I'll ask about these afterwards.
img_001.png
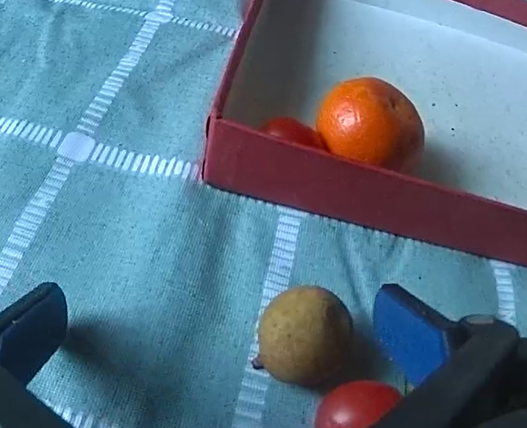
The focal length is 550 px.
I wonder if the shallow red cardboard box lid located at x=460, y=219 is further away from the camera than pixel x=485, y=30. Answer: No
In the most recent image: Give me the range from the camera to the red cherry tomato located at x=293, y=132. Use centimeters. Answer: 20
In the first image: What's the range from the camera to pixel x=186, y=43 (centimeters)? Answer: 26
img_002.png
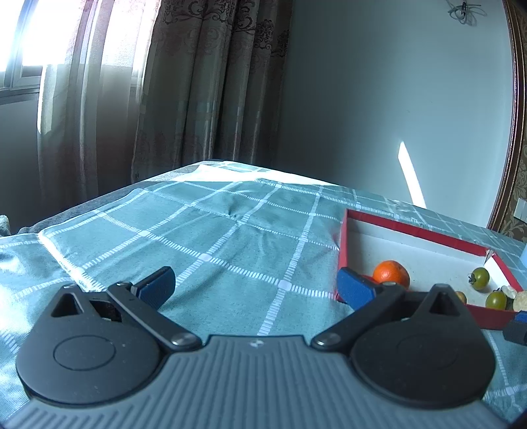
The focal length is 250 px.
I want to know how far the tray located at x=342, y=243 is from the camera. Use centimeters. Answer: 27
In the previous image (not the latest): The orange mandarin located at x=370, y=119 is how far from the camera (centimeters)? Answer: 19
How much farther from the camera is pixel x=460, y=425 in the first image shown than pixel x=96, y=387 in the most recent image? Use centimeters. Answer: 4
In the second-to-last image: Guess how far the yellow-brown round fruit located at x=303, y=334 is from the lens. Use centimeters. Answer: 15
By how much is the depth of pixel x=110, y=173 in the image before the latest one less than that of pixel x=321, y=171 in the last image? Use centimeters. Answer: 105
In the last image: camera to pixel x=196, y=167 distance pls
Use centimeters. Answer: 61
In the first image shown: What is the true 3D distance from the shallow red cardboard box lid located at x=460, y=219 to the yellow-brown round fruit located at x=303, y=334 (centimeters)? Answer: 8
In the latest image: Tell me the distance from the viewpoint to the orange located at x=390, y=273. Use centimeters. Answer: 21
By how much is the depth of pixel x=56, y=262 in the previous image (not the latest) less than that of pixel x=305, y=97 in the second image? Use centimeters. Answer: 103
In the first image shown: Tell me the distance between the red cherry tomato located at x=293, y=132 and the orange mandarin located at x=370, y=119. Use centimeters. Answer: 3
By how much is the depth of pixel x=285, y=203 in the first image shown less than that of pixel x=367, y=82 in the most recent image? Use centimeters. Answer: 80
